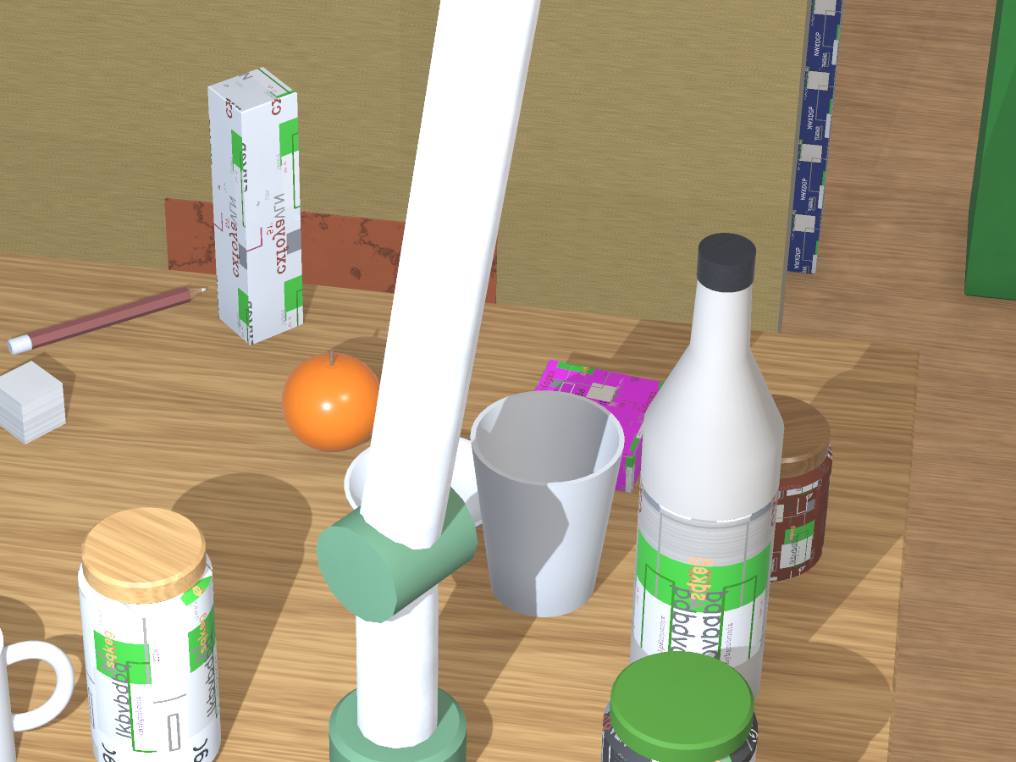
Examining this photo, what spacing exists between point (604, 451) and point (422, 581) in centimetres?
23.9

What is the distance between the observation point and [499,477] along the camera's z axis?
172.7 centimetres

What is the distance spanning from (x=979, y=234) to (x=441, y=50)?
6.953 ft

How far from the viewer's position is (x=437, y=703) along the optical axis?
5.455ft

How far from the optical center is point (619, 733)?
5.160 feet

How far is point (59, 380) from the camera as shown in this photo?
1970 millimetres

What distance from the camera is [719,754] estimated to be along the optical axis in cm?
156.1

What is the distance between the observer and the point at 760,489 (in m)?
1.633

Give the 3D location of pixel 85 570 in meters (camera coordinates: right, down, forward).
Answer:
(-0.223, 0.100, 1.603)

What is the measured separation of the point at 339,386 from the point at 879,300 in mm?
1658

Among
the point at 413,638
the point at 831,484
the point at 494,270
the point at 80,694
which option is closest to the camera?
the point at 413,638

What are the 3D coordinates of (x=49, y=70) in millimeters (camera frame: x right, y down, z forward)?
(-464, -314, 3077)

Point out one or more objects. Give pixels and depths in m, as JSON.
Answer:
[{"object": "block", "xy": [30, 402], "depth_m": 1.903}, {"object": "bottle", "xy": [709, 482], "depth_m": 1.618}]

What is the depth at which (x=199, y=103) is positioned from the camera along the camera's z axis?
307.4 centimetres

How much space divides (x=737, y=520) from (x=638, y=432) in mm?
262

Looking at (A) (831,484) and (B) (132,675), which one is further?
(A) (831,484)

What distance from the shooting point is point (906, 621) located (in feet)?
9.882
